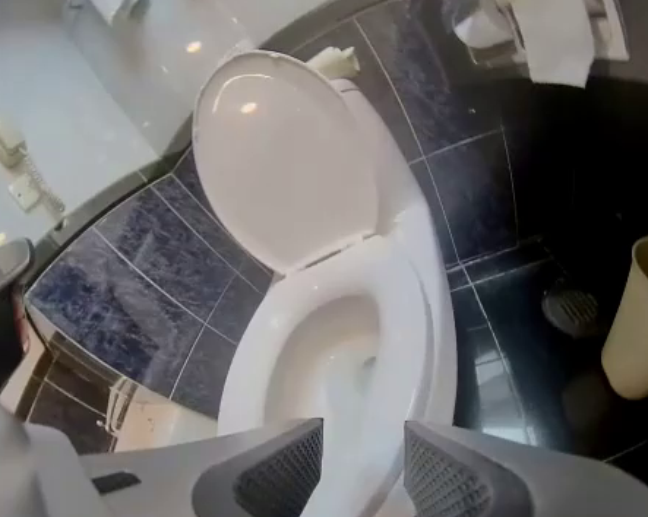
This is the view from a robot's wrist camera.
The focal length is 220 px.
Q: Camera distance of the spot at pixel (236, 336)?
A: 681 millimeters
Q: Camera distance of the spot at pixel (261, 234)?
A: 500 millimeters
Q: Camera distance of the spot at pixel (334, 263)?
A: 411 millimeters
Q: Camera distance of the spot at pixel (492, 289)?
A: 562 millimeters
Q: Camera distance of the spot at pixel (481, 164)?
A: 522 millimeters
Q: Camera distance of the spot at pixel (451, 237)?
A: 671 millimeters
